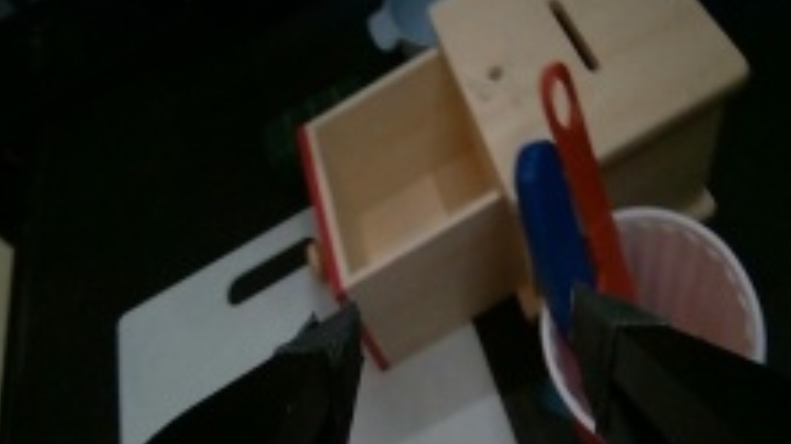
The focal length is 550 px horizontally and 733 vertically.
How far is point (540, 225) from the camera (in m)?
0.258
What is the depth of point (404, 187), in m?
0.467
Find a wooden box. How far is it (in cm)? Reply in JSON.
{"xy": [411, 180], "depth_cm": 46.6}
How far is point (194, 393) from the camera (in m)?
0.442
